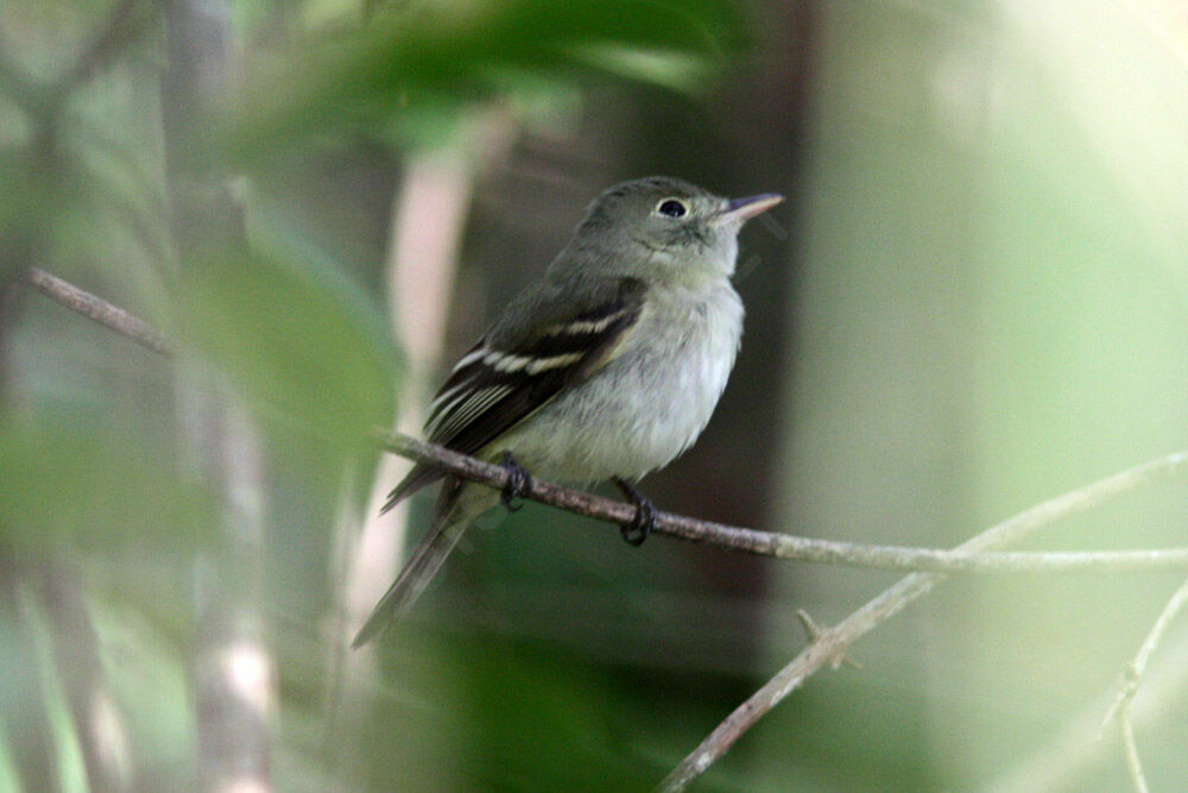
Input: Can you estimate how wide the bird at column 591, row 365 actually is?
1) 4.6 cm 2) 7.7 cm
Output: 1) 4.6 cm
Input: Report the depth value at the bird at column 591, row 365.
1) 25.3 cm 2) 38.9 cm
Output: 2) 38.9 cm
